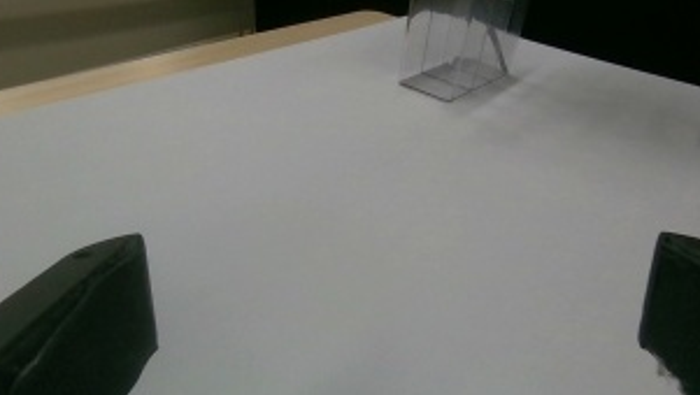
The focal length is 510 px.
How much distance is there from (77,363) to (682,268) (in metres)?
0.09

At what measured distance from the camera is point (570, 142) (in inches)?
16.31

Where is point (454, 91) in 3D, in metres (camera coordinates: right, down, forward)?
(0.094, -0.094, 0.457)

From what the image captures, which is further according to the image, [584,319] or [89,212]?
[89,212]

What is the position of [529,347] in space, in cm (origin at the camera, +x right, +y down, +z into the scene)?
(8.2, 6.9, 22.9)

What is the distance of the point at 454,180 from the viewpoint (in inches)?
13.70

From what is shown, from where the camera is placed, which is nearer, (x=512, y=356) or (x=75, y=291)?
(x=75, y=291)

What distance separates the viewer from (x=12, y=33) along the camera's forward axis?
132.6 centimetres

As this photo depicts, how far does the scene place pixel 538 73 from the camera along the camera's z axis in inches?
21.56

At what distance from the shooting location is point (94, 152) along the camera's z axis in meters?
0.33

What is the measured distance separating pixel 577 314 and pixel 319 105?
0.866 ft

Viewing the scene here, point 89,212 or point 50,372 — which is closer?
point 50,372

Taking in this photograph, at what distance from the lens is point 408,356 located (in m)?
0.22

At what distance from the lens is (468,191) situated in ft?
1.10

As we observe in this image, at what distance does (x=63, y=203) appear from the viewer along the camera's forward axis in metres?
0.28

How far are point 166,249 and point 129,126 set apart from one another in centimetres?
14.7

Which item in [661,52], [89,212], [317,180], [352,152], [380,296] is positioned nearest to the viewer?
[380,296]

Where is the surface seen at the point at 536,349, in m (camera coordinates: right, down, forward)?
(0.085, 0.070, 0.228)

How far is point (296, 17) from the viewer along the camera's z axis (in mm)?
1510

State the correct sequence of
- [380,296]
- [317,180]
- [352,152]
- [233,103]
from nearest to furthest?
1. [380,296]
2. [317,180]
3. [352,152]
4. [233,103]

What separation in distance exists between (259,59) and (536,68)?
299mm

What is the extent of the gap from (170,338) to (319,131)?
21.3 cm

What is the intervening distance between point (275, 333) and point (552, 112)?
352 millimetres
